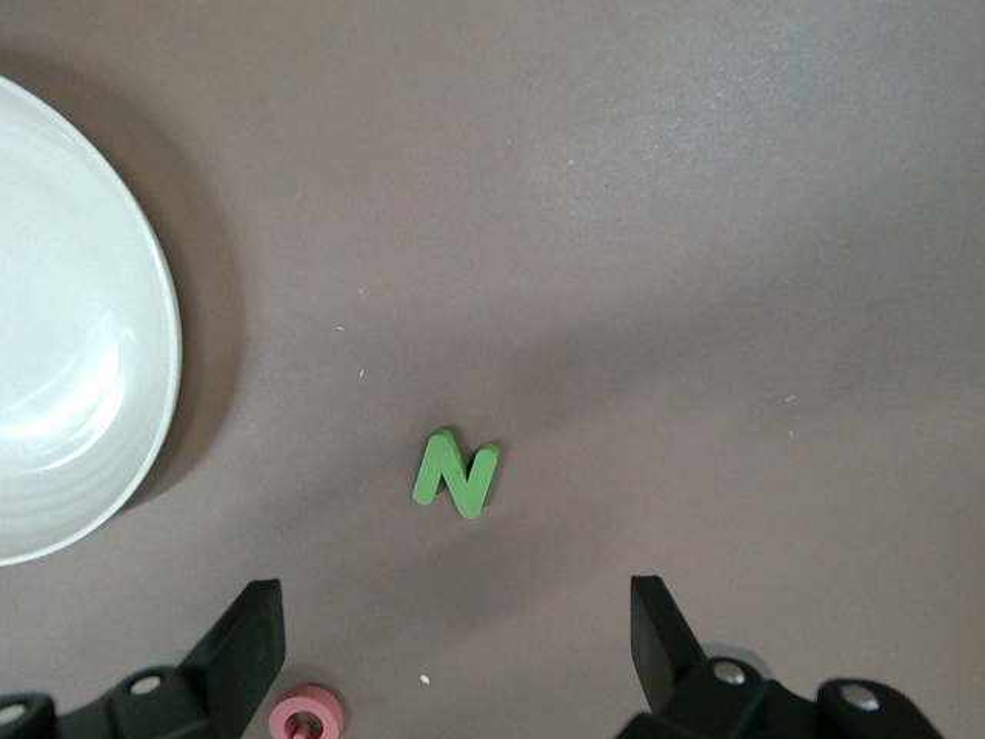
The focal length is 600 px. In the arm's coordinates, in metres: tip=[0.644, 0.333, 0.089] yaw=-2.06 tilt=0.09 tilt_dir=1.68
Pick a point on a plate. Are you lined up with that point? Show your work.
Plate: at (90, 327)
Spot straight below the gripper: (483, 482)
Offset right in the picture ≈ -0.159 m
Offset up in the picture ≈ 0.066 m
Picture right, in the arm's axes = (cos(yaw), sin(yaw)) = (cos(-2.06), sin(-2.06)) = (-0.470, -0.883)
Picture up, in the arm's axes = (-sin(yaw), cos(yaw)) = (0.883, -0.470)
Move = offset right · picture right + offset up · picture up = -0.159 · (-0.470, -0.883) + 0.066 · (0.883, -0.470) = (0.133, 0.109) m
Goal = tip + move = (0.644, 0.333) + (0.133, 0.109) = (0.777, 0.442) m
Length of the move = √(0.133² + 0.109²) = 0.172 m
Lined up (within 0.02 m)? 0.172 ≥ 0.02, so no
